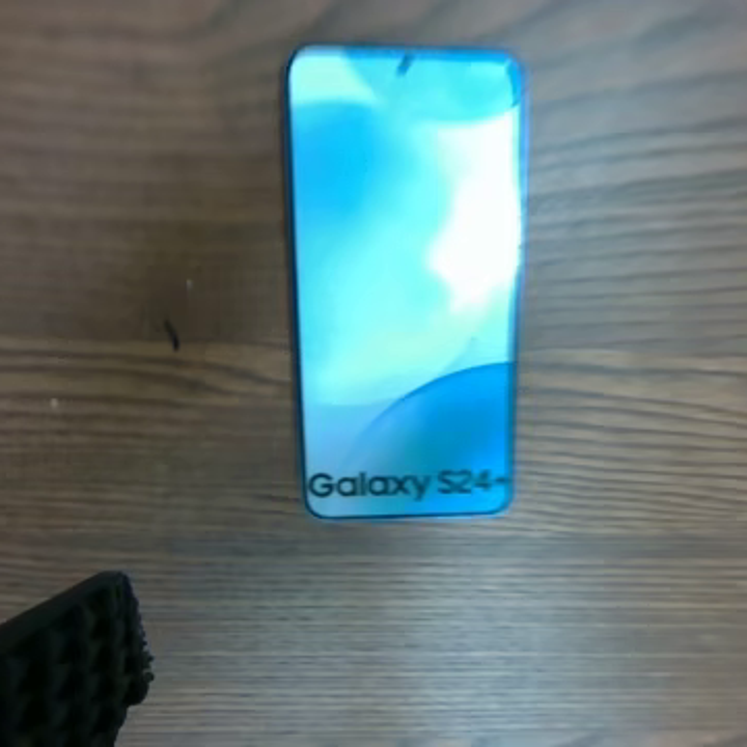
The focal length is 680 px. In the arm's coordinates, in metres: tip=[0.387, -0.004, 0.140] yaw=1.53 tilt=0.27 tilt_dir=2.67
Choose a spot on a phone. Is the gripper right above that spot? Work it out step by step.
Phone: pixel (403, 131)
Going straight down, the gripper lands at: (422, 385)
Offset right in the image ≈ -0.005 m
Offset up in the image ≈ 0.084 m
Image right, in the arm's axes = (cos(yaw), sin(yaw)) = (cos(1.53), sin(1.53)) = (0.041, 0.999)
Image up, in the arm's axes = (-sin(yaw), cos(yaw)) = (-0.999, 0.041)
Move = offset right × image right + offset up × image up = -0.005 × (0.041, 0.999) + 0.084 × (-0.999, 0.041) = (-0.084, -0.002) m
New position = tip + move = (0.387, -0.004) + (-0.084, -0.002) = (0.303, -0.006) m
Length of the move = √((-0.084)² + (-0.002)²) = 0.084 m
Lined up (within 0.02 m)? 0.084 ≥ 0.02, so no
